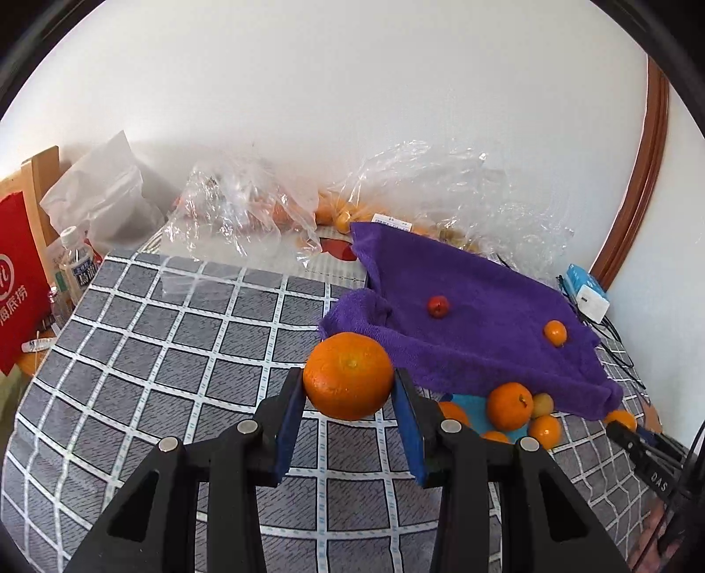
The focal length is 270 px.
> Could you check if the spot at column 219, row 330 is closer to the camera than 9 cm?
No.
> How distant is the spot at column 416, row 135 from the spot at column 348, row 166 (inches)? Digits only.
5.0
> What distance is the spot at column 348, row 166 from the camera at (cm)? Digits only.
40.8
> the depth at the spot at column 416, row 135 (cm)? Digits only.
37.6
